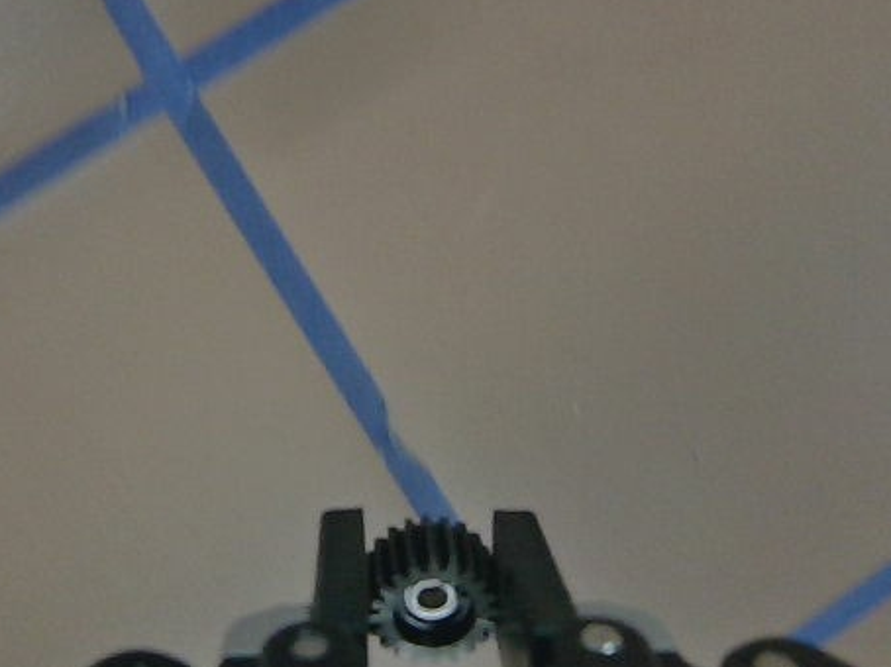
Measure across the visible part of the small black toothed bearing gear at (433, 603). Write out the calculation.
True size ≈ 2.1 cm
Edge pixels: (430, 522), (435, 657)
Size in pixels = √((435 - 430)² + (657 - 522)²) = 135 px
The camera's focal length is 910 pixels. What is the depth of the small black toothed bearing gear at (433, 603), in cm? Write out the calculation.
Depth = focal length × true size / size in pixels = 910 × 2.1 / 135 = 14.2 cm
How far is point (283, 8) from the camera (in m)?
0.25
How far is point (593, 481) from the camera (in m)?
0.28
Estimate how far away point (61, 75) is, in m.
0.25
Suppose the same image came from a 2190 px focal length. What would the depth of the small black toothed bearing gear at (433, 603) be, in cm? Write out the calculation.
Depth = focal length × true size / size in pixels = 2190 × 2.1 / 135 = 34.1 cm
